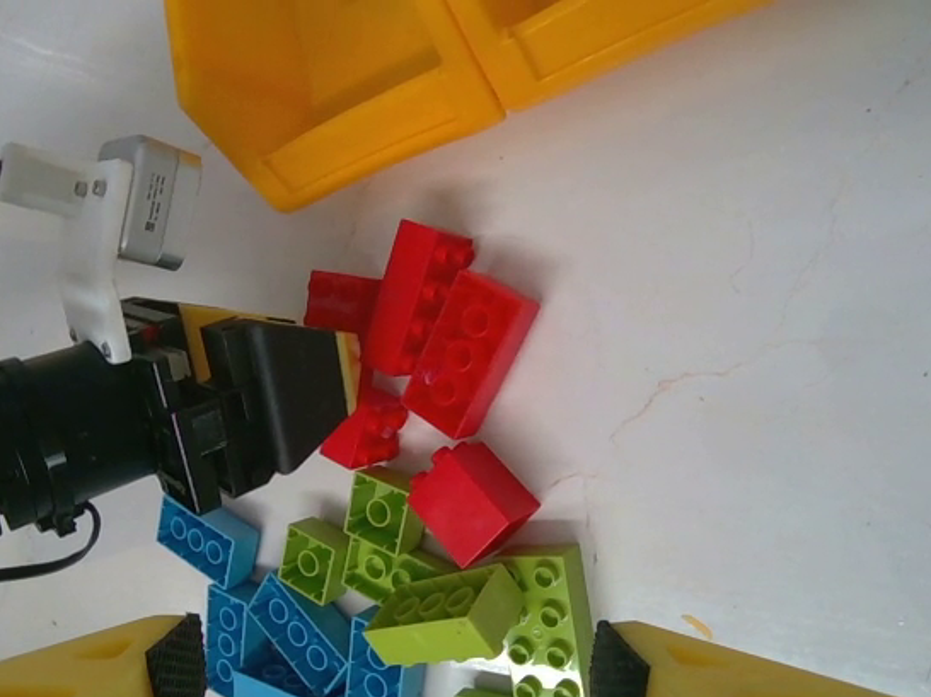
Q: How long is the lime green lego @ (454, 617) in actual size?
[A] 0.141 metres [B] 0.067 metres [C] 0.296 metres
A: B
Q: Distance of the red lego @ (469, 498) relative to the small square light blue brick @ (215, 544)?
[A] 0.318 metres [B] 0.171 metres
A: B
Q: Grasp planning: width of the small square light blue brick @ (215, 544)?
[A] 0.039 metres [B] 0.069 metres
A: A
